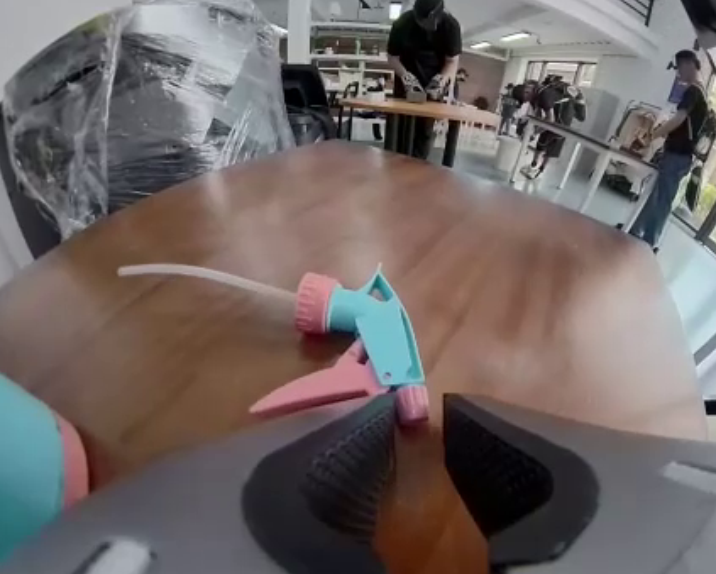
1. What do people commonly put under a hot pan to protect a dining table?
A trivet
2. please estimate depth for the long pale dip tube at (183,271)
18.3 centimeters
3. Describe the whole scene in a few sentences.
A spray bottle's trigger head lies on a brown wooden tabletop in front of a pair of dark gripper fingers. Something bulky wrapped in clear plastic stands behind the table on the left. Farther back, several people are standing in a bright, white-walled workspace with other tables.
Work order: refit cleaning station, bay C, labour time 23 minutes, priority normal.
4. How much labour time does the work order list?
The work order lists 23 minutes of labour time.
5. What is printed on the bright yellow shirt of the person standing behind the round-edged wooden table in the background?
That person's shirt is black, not bright yellow.
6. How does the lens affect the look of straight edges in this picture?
They look curved, as with a wide-angle lens
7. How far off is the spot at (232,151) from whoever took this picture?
48.3 centimeters
